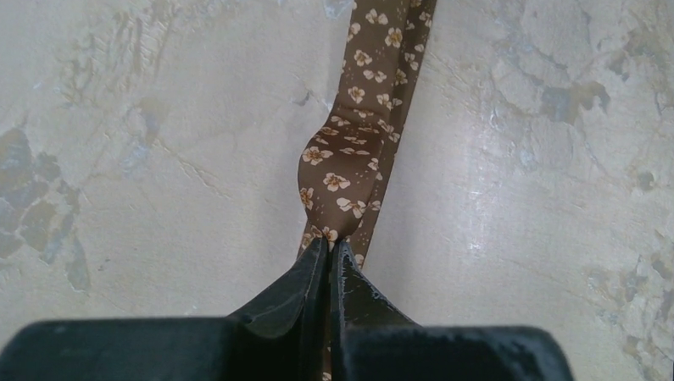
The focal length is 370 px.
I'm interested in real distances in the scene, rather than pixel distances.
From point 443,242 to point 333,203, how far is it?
101 millimetres

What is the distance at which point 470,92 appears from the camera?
0.796ft

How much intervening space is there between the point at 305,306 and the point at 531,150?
0.697 feet

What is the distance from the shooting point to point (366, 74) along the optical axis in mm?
212

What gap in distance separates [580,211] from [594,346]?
84 millimetres

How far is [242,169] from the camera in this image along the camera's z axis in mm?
237

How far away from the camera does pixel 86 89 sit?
24.6 centimetres

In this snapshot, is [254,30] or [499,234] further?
[254,30]

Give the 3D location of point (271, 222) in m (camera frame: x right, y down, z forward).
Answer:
(-0.041, 0.020, 0.233)

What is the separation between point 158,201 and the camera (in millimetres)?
235

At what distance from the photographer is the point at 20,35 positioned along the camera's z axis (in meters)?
0.252

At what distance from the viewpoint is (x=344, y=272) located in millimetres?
105

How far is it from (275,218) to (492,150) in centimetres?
14.8

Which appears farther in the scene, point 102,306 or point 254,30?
point 254,30

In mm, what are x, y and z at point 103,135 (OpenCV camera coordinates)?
(-152, -36, 242)

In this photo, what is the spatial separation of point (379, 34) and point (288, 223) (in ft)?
0.415

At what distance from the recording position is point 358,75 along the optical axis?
0.213 meters

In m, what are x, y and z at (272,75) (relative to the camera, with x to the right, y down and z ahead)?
(-0.043, -0.077, 0.246)

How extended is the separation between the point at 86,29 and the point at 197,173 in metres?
0.129

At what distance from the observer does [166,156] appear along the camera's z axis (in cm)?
23.9

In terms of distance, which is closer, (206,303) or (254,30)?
(206,303)
